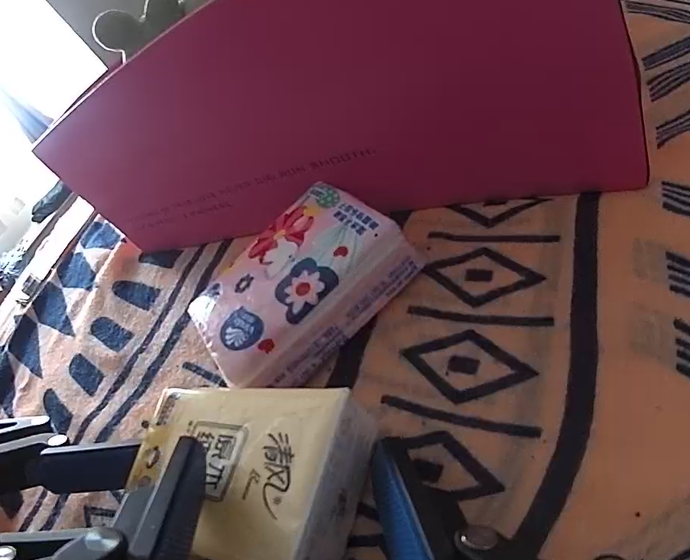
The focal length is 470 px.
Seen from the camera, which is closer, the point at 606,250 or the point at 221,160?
the point at 606,250

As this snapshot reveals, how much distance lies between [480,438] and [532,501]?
0.023 m

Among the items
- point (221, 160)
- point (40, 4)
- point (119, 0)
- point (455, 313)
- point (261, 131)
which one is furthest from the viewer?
point (119, 0)

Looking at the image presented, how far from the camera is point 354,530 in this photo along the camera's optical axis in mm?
111

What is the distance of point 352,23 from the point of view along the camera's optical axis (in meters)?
0.120

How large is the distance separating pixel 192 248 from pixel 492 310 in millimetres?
183

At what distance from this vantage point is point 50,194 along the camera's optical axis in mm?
2000

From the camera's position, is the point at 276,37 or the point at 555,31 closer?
the point at 555,31

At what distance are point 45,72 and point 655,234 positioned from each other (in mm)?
2766

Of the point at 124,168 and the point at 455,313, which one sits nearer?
the point at 455,313

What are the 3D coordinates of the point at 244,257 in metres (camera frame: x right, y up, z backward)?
(-0.037, 0.009, -0.172)

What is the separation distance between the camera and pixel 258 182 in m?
0.196

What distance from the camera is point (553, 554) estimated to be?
85 millimetres

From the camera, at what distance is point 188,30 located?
135 mm

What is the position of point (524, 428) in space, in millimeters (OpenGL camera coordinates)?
(47, -36, -109)

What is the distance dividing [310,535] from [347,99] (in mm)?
127

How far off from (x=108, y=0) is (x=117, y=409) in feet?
9.096

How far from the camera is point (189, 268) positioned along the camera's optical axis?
0.817 feet

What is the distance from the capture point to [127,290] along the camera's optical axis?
0.884 feet

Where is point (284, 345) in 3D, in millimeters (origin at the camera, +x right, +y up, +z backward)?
(-18, -20, -142)

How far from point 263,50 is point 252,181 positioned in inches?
2.75

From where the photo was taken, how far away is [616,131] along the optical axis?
0.119 metres

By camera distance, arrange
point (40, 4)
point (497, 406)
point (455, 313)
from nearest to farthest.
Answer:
1. point (497, 406)
2. point (455, 313)
3. point (40, 4)
